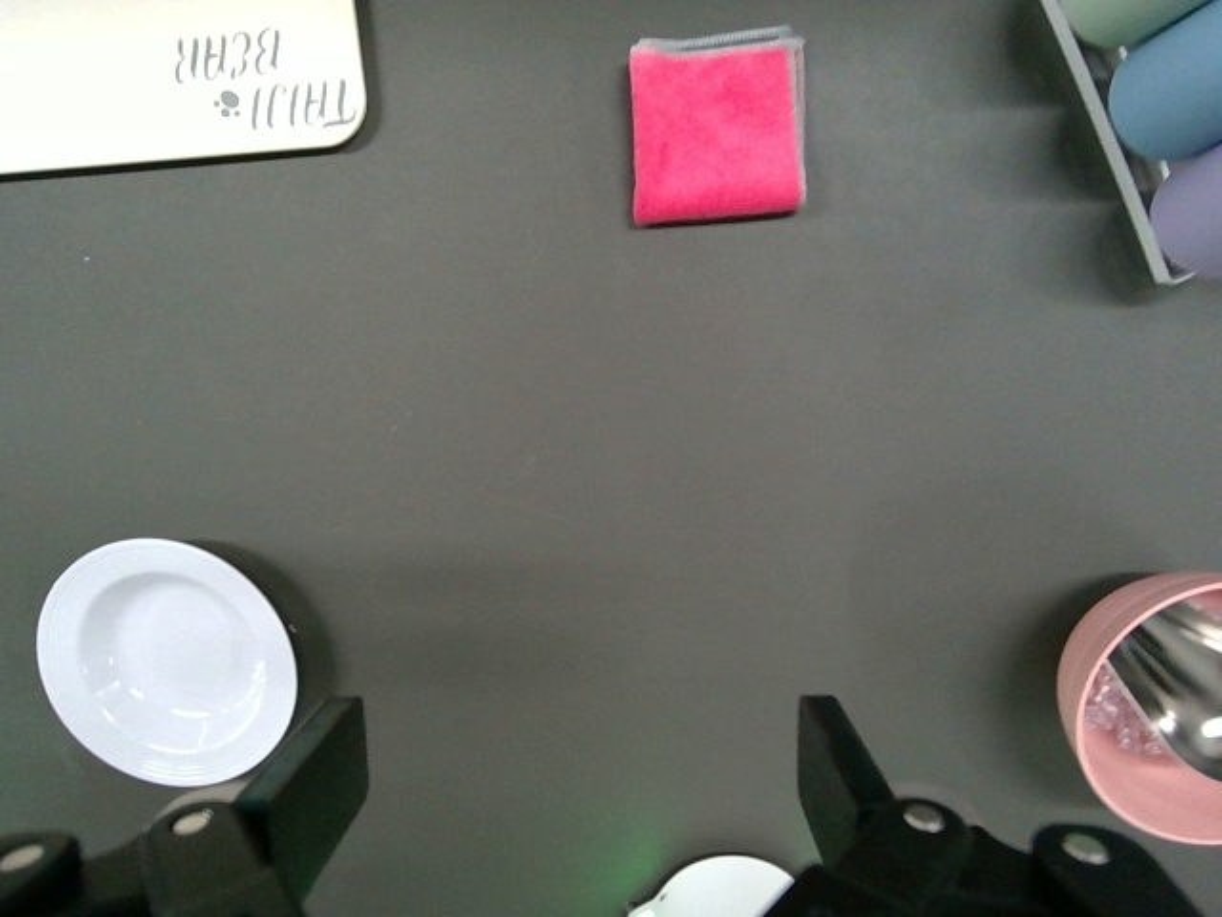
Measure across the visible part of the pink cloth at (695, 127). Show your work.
Real span ~ 11.5 cm
Opposite edges: (634, 129), (802, 124)
Span in pixels = sqrt((802 - 634)**2 + (129 - 124)**2) = 168 px
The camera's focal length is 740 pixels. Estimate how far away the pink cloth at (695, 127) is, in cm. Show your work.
Depth = focal length * real span / span in pixels = 740 * 11.5 / 168 = 50.7 cm
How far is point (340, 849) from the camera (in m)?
0.668
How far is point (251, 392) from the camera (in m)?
0.587
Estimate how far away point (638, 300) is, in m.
0.551
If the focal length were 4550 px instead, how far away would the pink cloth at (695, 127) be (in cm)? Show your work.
Depth = focal length * real span / span in pixels = 4550 * 11.5 / 168 = 311.5 cm
